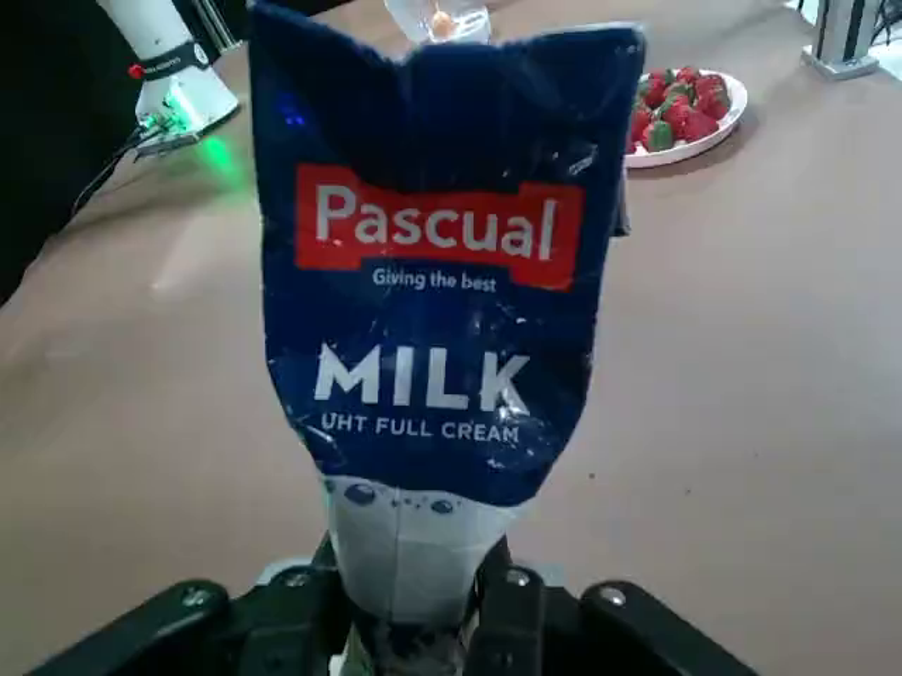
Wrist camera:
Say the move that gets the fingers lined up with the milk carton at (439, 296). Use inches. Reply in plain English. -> Needs 0.3 inches to the right and 2.7 inches up to point at the milk carton at (439, 296).
